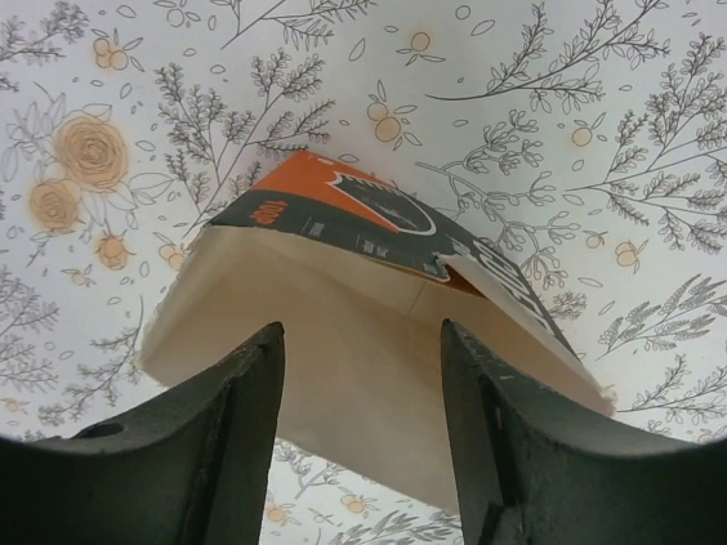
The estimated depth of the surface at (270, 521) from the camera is 36 cm.
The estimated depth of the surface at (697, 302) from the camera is 27 cm.
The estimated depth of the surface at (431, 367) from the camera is 16 cm.
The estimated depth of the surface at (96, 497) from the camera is 5 cm.
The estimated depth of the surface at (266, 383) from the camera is 12 cm.
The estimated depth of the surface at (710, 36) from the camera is 22 cm.
